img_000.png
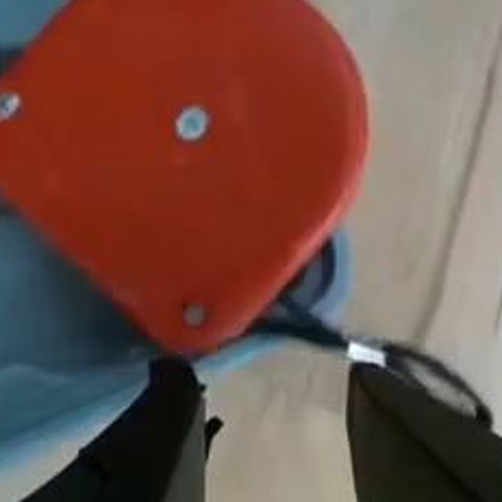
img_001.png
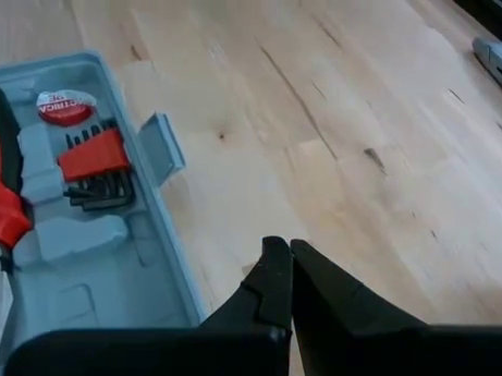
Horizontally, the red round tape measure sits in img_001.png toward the left.
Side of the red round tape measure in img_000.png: left.
